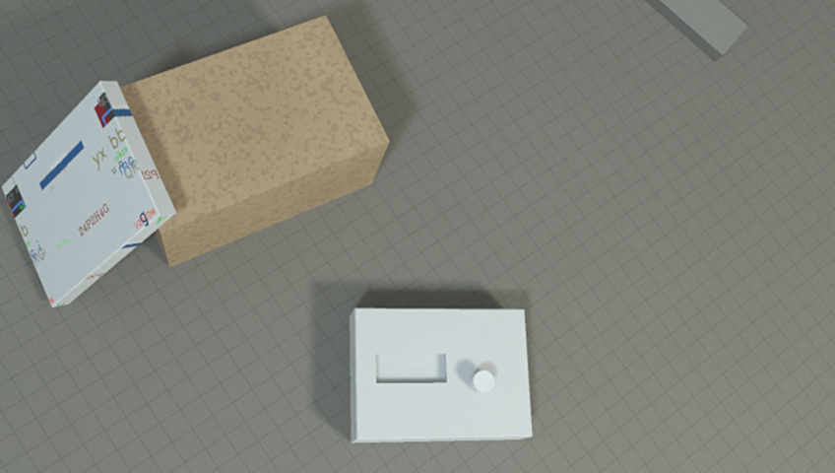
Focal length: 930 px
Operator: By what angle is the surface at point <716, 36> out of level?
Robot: about 0°
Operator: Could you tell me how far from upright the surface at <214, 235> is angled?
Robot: about 0°
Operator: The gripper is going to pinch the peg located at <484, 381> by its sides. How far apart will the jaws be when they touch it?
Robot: about 0.01 m
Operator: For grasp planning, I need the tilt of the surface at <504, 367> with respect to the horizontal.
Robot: about 0°
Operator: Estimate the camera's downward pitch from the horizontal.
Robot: about 71°
